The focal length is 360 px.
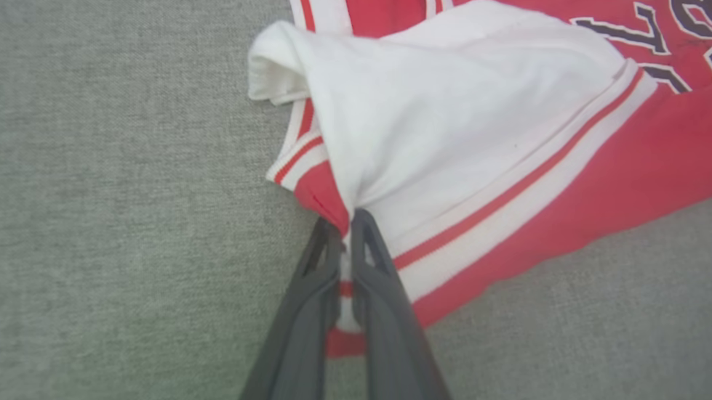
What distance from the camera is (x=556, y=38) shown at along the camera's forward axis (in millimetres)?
132

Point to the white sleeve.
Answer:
[462,112]

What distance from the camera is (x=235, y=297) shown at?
11.3 cm

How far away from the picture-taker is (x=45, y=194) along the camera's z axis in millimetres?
111

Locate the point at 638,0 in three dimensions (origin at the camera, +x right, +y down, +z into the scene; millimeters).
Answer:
(155, -110, 185)

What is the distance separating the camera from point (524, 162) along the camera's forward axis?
0.127 meters

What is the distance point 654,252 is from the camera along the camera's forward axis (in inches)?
5.74

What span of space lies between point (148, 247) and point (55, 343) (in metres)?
0.037

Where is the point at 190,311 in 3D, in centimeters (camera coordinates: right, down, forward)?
(-5.1, 3.4, 11.0)

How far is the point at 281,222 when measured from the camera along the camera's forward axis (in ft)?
0.397

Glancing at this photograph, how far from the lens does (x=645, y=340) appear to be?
0.450ft

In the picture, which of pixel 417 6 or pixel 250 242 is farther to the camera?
pixel 417 6

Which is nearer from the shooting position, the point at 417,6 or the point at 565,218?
the point at 565,218

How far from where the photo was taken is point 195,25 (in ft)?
0.448

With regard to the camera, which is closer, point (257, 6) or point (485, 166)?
point (485, 166)

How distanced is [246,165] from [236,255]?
0.102 feet

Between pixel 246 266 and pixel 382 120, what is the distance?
6.3 cm

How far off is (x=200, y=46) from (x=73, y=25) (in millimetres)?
48
